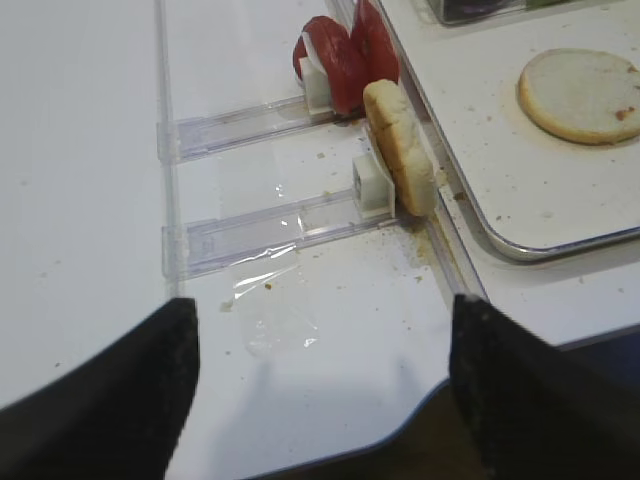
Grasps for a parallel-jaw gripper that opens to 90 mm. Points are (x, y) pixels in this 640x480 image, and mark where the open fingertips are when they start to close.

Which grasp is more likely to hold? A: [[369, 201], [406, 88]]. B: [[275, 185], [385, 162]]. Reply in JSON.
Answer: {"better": "A", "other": "finger_hits_object"}

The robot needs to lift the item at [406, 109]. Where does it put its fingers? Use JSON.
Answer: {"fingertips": [[350, 156], [437, 126]]}

